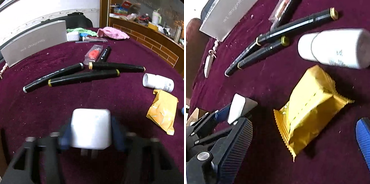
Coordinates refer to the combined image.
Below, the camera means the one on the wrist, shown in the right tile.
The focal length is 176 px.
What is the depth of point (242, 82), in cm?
33.1
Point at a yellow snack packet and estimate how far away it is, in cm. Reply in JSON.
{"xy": [310, 108], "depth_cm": 14.7}
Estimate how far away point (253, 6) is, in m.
0.48
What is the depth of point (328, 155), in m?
0.15
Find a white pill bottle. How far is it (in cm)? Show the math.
Pixel: (336, 48)
Opposite edges: (336, 29), (336, 66)
Size in pixels = 66 − 29 = 37 px
True size ≈ 3.4 cm
Depth = focal length × true size / size in pixels = 176 × 3.4 / 37 = 16.2 cm
